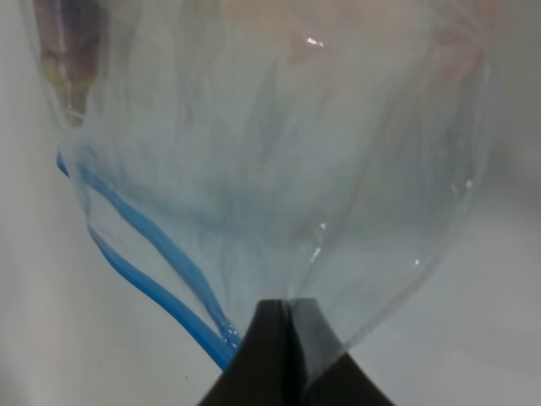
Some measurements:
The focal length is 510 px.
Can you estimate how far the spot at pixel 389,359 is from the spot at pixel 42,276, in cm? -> Around 29.0 cm, point to point.
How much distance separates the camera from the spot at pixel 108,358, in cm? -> Looks like 31.4 cm.
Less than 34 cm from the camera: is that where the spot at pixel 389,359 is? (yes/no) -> Yes.
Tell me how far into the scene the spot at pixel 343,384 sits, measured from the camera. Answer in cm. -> I'd estimate 8.2 cm.
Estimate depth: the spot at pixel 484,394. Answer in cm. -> Its depth is about 11.7 cm.
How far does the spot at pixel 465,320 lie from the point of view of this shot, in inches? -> That's 4.7 in.
